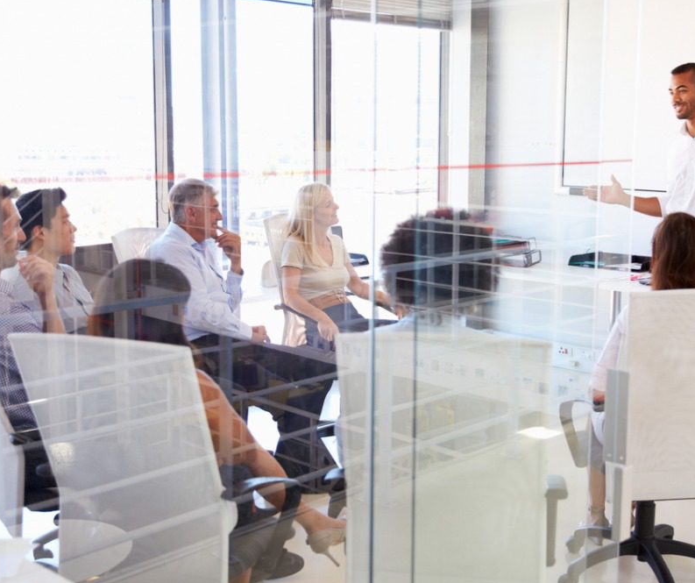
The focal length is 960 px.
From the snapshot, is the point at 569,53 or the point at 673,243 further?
the point at 673,243

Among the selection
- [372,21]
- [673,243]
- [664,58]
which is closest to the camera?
[372,21]

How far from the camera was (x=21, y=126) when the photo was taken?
61.6 inches

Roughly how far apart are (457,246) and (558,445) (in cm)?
37

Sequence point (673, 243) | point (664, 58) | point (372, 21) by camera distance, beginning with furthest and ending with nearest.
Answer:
1. point (664, 58)
2. point (673, 243)
3. point (372, 21)

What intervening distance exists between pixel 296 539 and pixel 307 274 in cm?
39

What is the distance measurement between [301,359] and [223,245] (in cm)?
21

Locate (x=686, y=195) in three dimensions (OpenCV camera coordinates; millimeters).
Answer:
(1257, -354, 3520)

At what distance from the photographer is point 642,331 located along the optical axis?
225 cm

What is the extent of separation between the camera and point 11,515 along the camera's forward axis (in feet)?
5.97

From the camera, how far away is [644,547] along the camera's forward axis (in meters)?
2.59

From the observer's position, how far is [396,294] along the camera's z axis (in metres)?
1.28

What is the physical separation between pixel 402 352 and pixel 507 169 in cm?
30

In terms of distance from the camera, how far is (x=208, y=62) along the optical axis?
4.67ft

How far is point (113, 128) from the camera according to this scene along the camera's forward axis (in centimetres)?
150

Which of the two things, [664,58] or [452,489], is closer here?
[452,489]

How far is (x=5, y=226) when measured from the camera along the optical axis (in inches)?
66.5

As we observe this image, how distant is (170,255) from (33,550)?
0.59m

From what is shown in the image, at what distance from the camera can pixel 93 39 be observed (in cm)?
149

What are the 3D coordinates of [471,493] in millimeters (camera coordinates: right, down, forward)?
(179, 289, 1378)

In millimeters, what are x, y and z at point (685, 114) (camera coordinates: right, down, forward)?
(1273, -666, 3568)

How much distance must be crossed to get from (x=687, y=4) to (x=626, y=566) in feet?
8.70

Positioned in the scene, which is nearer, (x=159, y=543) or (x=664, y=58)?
(x=159, y=543)
